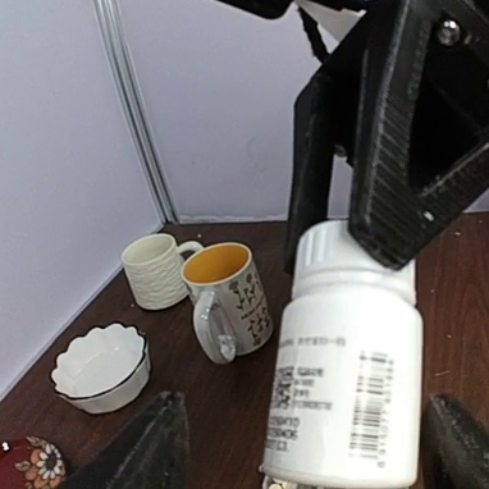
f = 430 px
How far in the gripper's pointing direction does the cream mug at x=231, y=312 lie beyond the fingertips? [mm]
313
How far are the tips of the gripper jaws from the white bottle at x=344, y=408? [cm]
2.5
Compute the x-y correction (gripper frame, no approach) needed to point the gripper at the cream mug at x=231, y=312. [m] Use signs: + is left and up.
0.084, -0.231
